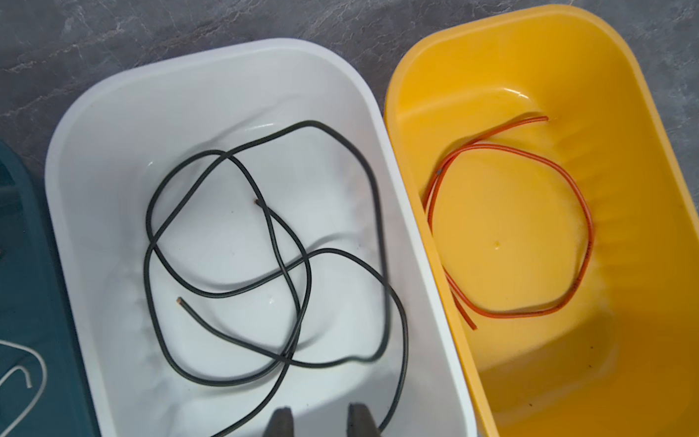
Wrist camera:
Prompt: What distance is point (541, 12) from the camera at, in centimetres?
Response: 21.4 cm

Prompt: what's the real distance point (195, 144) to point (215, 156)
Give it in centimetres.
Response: 1.4 cm

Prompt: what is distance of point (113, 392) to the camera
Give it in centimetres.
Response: 13.6 cm

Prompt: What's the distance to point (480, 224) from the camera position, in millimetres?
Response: 254 mm

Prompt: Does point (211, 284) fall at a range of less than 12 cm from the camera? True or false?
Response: False

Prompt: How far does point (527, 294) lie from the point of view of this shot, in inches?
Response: 10.0 in

